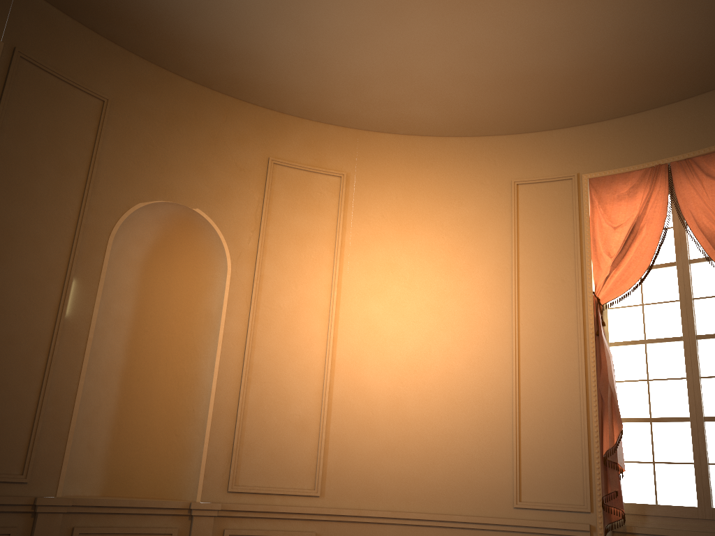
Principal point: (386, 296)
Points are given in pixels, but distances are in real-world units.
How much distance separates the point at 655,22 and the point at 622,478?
328 centimetres

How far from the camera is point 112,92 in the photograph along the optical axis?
4757mm

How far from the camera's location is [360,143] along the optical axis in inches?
228

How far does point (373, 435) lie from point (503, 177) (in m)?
2.59

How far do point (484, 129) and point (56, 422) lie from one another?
421cm

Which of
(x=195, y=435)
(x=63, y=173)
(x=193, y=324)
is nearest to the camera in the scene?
(x=63, y=173)

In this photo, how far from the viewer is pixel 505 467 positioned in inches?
193

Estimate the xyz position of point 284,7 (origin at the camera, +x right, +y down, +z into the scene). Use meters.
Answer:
(-0.72, -2.04, 4.37)

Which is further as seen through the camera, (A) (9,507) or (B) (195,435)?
(B) (195,435)

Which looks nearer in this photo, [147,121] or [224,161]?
[147,121]

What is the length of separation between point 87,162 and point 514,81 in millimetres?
3347

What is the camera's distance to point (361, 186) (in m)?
5.66

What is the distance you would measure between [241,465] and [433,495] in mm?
1518

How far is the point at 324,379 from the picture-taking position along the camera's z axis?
5.09m

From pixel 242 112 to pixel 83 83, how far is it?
1304 millimetres

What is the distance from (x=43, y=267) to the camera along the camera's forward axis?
4180 millimetres

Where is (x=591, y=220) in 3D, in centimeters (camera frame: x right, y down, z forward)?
(175, -64, 526)

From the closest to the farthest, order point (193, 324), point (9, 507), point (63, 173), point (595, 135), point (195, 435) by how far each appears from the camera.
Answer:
1. point (9, 507)
2. point (63, 173)
3. point (195, 435)
4. point (193, 324)
5. point (595, 135)

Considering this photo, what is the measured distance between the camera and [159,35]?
15.5 feet

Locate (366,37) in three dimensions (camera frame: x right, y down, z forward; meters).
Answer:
(-0.14, -1.94, 4.62)

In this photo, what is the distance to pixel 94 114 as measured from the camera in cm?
462

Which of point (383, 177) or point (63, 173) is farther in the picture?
point (383, 177)

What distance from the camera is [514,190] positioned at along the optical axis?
18.3ft
